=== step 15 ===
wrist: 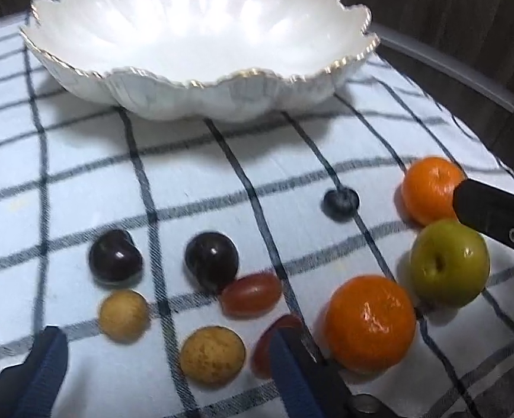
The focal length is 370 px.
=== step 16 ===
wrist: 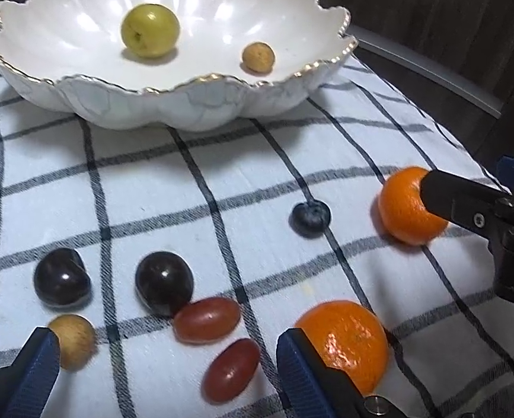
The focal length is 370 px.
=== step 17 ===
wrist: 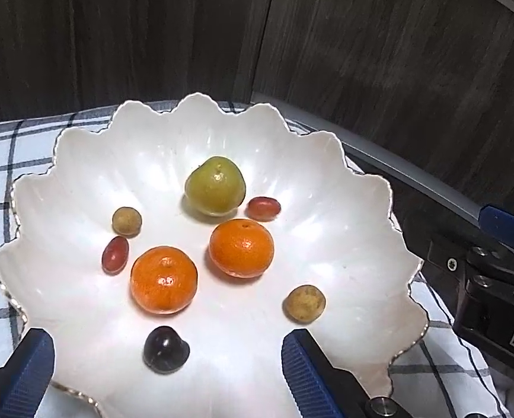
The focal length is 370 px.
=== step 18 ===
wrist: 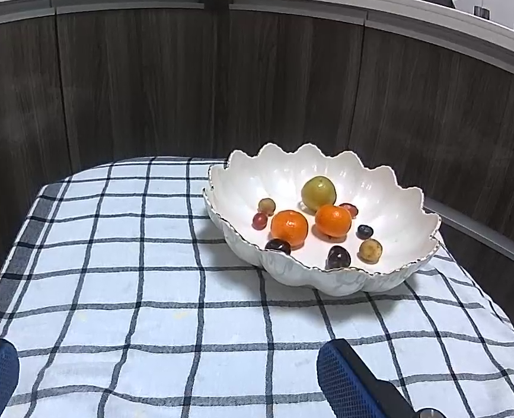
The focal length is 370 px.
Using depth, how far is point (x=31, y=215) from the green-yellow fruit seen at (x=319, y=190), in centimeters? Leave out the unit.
37.5
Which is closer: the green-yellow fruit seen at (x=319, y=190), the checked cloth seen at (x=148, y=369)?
checked cloth
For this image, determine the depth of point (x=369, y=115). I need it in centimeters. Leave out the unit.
73.7
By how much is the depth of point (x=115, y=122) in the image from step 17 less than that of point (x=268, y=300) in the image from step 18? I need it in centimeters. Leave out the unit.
7.7
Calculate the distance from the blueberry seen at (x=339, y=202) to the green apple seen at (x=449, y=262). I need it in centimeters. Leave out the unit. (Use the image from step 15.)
7.3
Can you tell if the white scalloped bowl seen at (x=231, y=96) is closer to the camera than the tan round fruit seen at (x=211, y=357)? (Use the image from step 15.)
no
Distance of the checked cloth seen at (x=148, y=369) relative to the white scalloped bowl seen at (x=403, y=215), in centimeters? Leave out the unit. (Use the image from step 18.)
36.3
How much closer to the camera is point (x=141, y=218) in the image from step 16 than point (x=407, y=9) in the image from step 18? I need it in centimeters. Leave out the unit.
38.8
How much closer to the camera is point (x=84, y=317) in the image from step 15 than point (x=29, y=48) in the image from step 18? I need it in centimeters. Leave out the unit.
33.2
